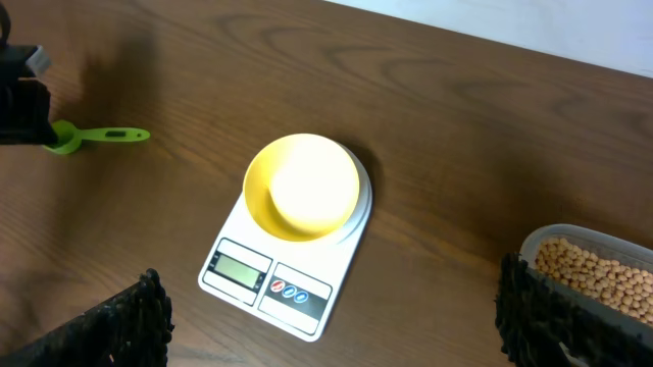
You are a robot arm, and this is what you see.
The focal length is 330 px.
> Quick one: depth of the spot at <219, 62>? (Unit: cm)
Its depth is about 51.2 cm.
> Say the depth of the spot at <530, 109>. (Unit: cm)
I'd estimate 44.9 cm.
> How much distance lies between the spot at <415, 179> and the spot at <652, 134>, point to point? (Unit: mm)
They're about 313 mm apart.
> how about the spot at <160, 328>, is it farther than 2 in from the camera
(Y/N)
Y.
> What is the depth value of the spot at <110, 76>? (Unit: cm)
About 51.6 cm from the camera.
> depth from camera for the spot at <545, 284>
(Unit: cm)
7.4 cm.
